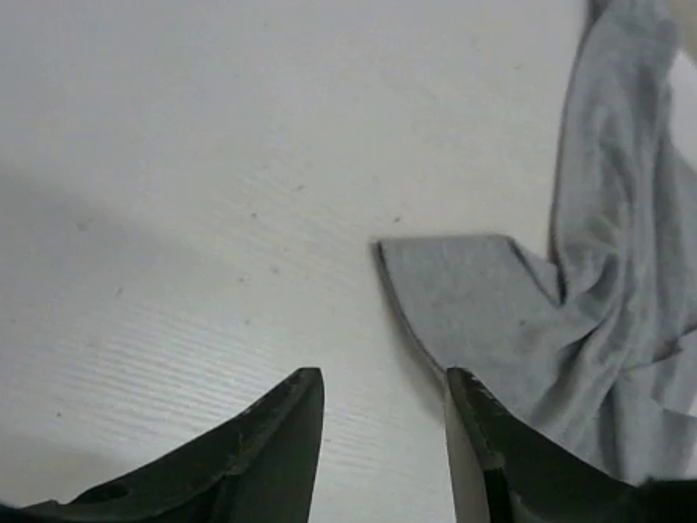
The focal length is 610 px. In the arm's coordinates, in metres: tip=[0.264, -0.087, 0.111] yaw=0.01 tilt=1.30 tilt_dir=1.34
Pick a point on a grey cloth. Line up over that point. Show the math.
Grey cloth: at (589, 340)
Where the gripper would land: (211, 427)
Gap right in the picture ≈ 0.231 m
Gap up in the picture ≈ 0.074 m
Picture right, in the arm's axes = (cos(yaw), sin(yaw)) = (cos(0.01), sin(0.01)) = (1.000, 0.010)
Picture up, in the arm's axes = (-sin(yaw), cos(yaw)) = (-0.010, 1.000)
Move = gap right × picture right + gap up × picture up = 0.231 × (1.000, 0.010) + 0.074 × (-0.010, 1.000) = (0.230, 0.076) m
Target = tip + move = (0.264, -0.087) + (0.230, 0.076) = (0.494, -0.011) m
Distance to move = √(0.230² + 0.076²) = 0.242 m
Lined up before moving (within 0.02 m)? 0.242 ≥ 0.02, so no
